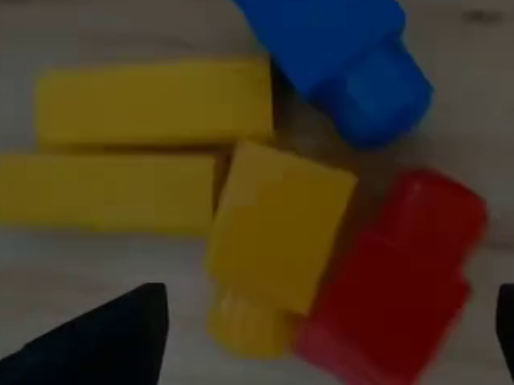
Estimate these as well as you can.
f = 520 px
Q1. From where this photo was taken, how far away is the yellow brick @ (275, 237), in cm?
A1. The depth is 13.3 cm.

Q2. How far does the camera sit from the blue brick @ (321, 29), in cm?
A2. Its depth is about 12.6 cm.

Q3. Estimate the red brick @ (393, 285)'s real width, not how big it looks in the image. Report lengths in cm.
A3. 3.1 cm wide.

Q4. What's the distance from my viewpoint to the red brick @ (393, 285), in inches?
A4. The camera is 5.1 in from the red brick @ (393, 285).

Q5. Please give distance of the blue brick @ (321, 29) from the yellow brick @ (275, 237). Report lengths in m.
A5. 0.052 m or so.

